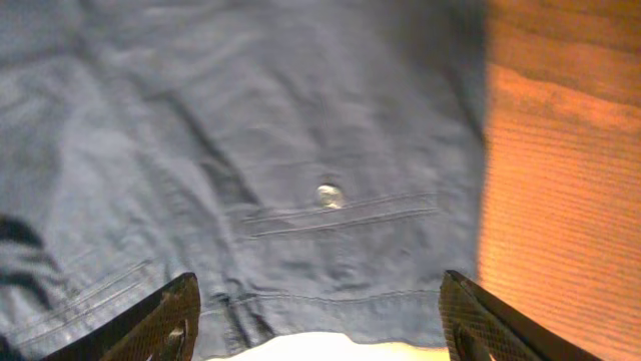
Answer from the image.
whats the distance to the cloth at 243,146 from the gripper fingers
a: 26.5 cm b: 10.5 cm c: 42.0 cm d: 16.7 cm
Answer: d
